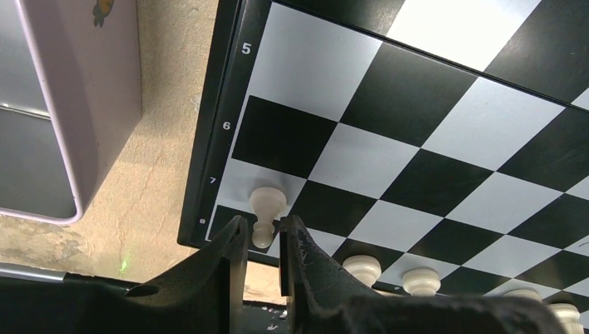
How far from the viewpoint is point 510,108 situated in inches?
4.46

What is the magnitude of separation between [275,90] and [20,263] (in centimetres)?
26.1

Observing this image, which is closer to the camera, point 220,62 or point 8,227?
point 220,62

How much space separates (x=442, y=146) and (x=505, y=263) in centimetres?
9.3

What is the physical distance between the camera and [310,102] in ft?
0.385

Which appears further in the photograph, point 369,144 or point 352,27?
point 369,144

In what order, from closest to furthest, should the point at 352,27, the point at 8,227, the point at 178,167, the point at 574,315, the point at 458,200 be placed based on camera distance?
the point at 352,27 → the point at 458,200 → the point at 178,167 → the point at 574,315 → the point at 8,227

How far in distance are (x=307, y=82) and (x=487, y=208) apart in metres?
0.095

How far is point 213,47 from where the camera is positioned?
4.22 inches

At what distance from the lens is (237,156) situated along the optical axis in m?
0.138

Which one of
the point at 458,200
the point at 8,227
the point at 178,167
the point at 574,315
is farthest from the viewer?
the point at 8,227

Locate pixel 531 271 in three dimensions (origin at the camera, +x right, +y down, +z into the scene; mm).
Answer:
(121, 53, 184)

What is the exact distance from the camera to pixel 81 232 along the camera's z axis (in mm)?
219

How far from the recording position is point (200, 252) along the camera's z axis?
10.0 cm

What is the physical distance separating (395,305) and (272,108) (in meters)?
0.094

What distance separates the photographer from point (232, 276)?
0.314ft

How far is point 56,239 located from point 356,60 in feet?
0.742

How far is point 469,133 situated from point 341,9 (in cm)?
6.2

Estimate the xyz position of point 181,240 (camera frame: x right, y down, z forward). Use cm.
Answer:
(-5.9, 3.8, 18.5)

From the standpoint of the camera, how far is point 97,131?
0.354 ft

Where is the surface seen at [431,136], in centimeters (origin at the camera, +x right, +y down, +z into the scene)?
(4.7, -1.1, 12.4)

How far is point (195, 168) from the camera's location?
0.476 feet

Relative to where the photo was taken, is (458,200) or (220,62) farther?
(458,200)
